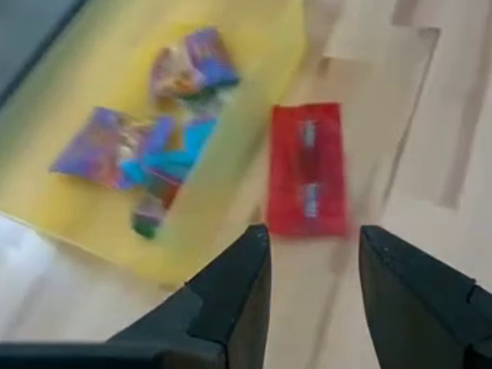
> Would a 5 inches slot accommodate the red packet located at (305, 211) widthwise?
yes
